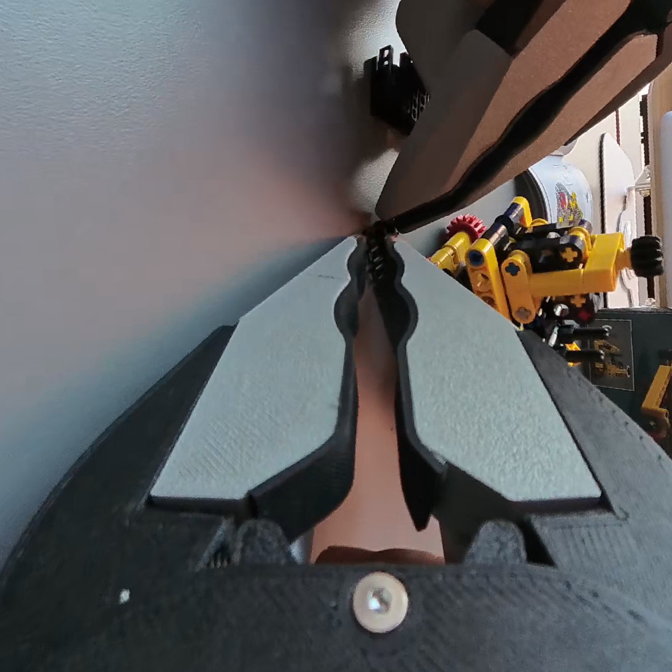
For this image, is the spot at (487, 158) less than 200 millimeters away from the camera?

yes

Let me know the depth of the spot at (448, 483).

7.0 centimeters

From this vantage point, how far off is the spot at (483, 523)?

6.2 centimeters

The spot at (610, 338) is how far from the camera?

33.7 centimeters

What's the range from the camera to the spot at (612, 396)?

34.3 centimeters

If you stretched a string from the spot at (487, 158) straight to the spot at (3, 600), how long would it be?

15.1 centimeters

